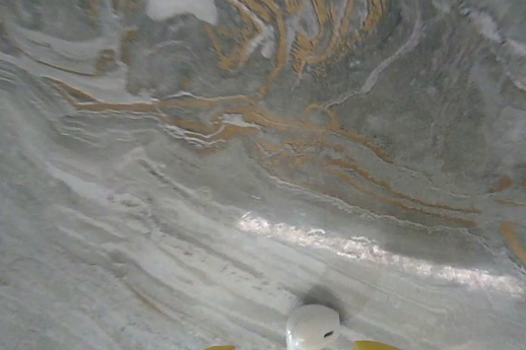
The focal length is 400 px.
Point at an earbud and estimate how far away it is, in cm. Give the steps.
Location: (313, 324)
Edges: (288, 317), (321, 349)
Apparent span = √((321 - 288)² + (349 - 317)²) = 46 px
True span ≈ 1.5 cm
Distance from the camera = focal length · true span / apparent span = 400 · 1.5 / 46 = 13.0 cm
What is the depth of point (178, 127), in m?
0.12
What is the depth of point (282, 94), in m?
0.11
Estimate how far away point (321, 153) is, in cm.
11.0
